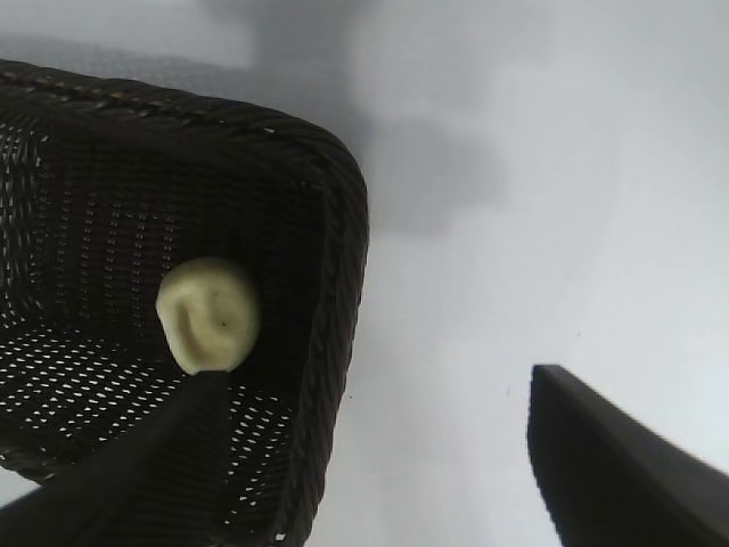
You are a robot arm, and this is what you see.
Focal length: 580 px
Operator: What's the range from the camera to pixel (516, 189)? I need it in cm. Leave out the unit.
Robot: 31.4
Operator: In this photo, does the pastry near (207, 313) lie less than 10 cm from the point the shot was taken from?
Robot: No.
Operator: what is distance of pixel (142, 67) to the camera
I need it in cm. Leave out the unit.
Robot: 36.2
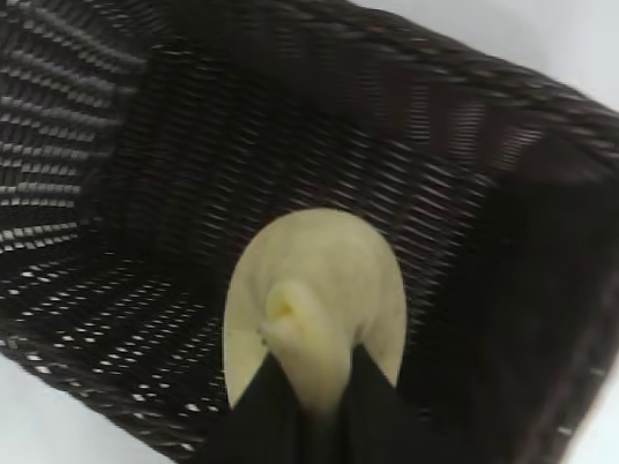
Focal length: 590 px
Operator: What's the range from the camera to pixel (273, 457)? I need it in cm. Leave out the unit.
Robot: 7.4
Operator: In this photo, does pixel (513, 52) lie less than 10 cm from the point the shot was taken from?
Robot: No.
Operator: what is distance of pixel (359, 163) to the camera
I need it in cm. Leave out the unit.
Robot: 28.9
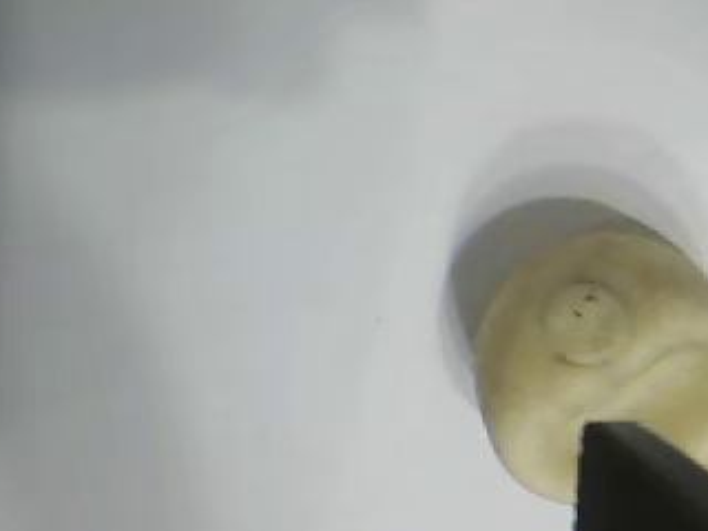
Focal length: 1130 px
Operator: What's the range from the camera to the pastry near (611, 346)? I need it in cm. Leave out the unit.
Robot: 27.8
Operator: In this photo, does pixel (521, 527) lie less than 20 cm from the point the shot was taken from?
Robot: No.
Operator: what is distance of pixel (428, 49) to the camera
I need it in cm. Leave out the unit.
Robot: 29.8
